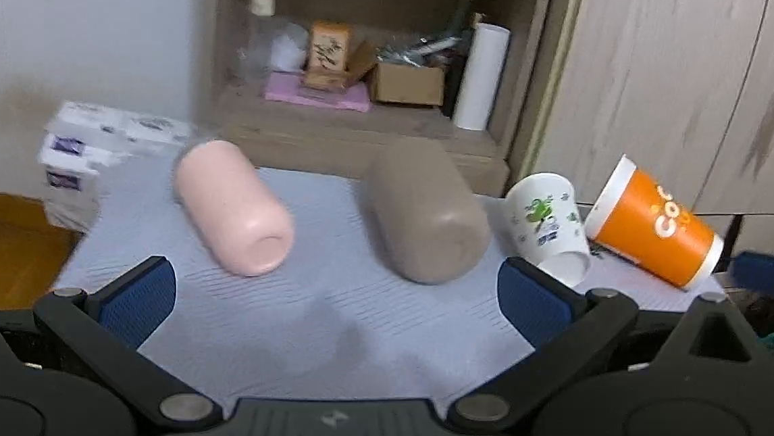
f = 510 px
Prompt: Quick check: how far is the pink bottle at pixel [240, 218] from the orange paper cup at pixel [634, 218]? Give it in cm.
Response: 33.1 centimetres

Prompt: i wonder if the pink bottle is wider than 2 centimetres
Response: Yes

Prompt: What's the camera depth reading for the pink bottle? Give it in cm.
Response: 32.2 centimetres

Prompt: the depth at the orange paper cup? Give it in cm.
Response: 38.2 centimetres

